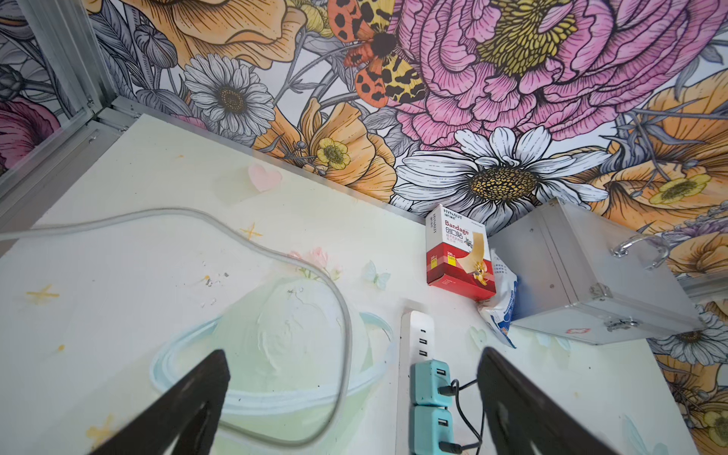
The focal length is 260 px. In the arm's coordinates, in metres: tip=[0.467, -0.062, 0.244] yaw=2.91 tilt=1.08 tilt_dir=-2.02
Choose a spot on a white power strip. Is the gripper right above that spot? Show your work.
White power strip: pixel (418, 324)
Going straight down, the gripper lands at: (275, 383)
Offset right in the image ≈ 0.187 m
Offset up in the image ≈ 0.069 m
Image right, in the arm's axes = (cos(yaw), sin(yaw)) = (cos(2.91), sin(2.91)) = (-0.973, 0.230)
Image up, in the arm's axes = (-sin(yaw), cos(yaw)) = (-0.230, -0.973)
Move = offset right × image right + offset up × image up = 0.187 × (-0.973, 0.230) + 0.069 × (-0.230, -0.973) = (-0.198, -0.024) m
Target = tip + move = (0.467, -0.062) + (-0.198, -0.024) = (0.269, -0.086) m
Length of the move = √((-0.198)² + (-0.024)²) = 0.199 m
Lined up (within 0.02 m)? 0.199 ≥ 0.02, so no
